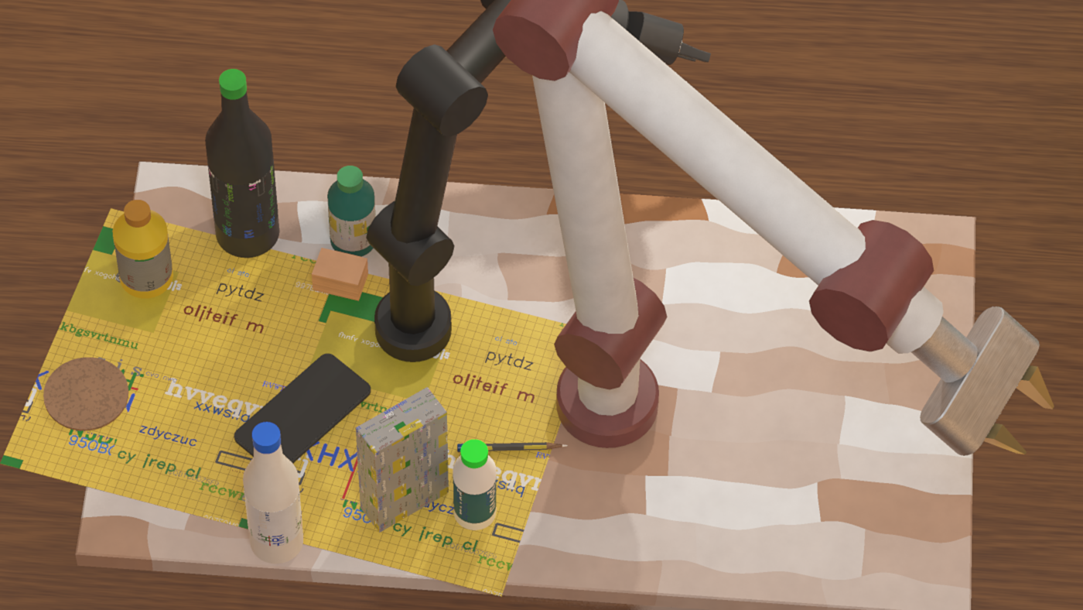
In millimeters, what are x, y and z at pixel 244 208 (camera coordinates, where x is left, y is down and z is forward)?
(343, -111, 4303)

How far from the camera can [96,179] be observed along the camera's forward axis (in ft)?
16.993

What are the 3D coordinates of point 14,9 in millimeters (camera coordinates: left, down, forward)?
(755, -423, 5339)

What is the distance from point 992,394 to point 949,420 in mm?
58

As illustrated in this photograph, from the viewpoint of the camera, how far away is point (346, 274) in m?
4.338

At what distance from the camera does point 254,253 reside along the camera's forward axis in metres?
4.383

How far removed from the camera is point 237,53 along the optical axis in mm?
5300

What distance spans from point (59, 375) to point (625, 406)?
2.148 ft

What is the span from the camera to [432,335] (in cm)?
429.1

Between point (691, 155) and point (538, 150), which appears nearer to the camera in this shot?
point (691, 155)

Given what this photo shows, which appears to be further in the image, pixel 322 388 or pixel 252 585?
pixel 252 585

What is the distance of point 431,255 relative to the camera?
13.626 ft

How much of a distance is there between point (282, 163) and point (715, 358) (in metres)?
1.073

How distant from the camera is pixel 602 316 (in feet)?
13.362

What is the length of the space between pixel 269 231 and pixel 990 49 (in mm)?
1380

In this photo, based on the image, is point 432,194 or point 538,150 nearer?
point 432,194

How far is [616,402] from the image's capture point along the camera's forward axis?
4215 millimetres
